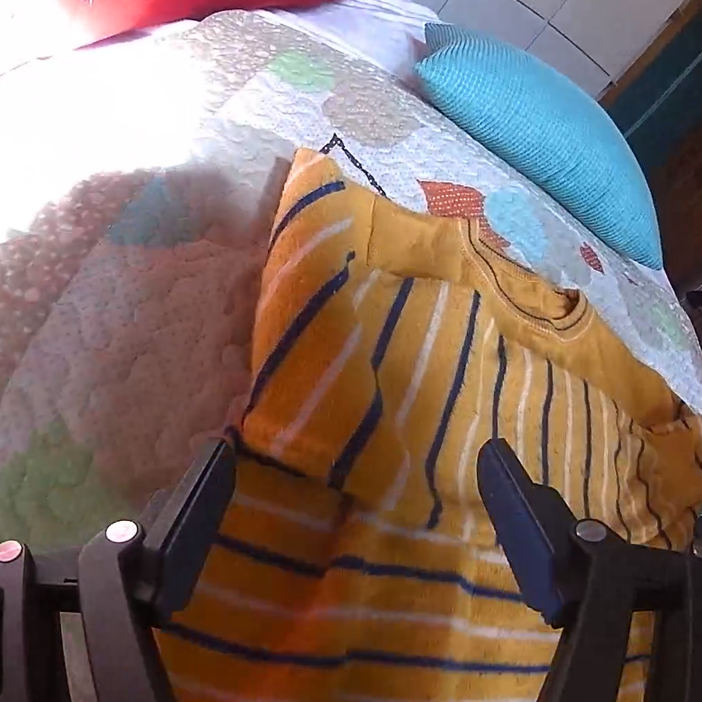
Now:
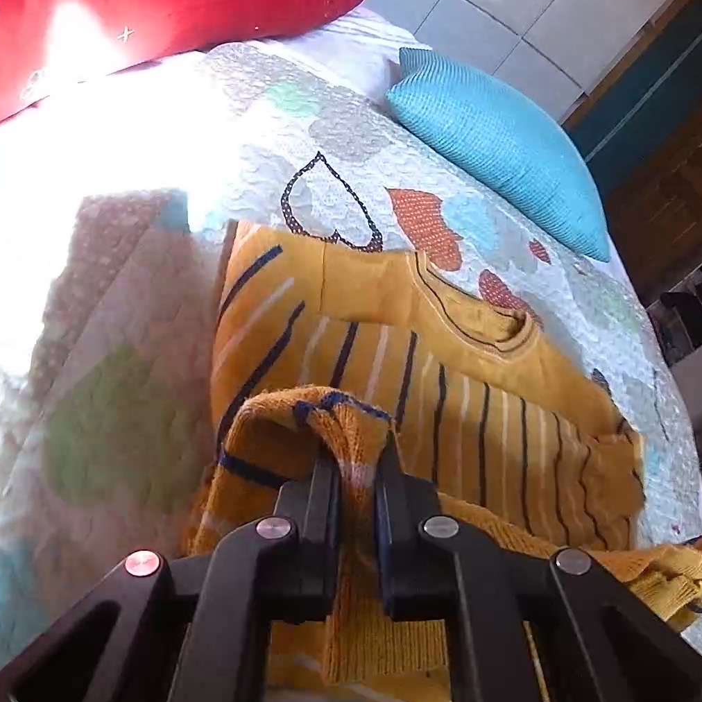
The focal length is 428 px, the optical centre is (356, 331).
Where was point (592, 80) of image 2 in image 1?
[620, 67]
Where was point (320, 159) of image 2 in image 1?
[336, 143]
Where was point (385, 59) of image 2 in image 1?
[409, 37]
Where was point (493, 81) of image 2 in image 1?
[535, 59]
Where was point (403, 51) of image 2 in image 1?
[430, 27]
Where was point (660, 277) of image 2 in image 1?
[687, 274]
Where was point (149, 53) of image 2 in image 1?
[125, 22]
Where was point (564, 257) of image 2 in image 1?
[615, 264]
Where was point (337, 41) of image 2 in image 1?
[355, 16]
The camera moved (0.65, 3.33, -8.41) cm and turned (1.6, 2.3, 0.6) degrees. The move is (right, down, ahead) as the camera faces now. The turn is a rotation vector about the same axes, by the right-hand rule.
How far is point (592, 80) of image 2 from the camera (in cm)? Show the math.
Same point in image 1: (620, 67)
Lens distortion: too large to triangulate
Depth ≈ 161.6 cm
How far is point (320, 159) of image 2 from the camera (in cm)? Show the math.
Same point in image 1: (336, 143)
Lens distortion: too large to triangulate
Depth ≈ 40.7 cm
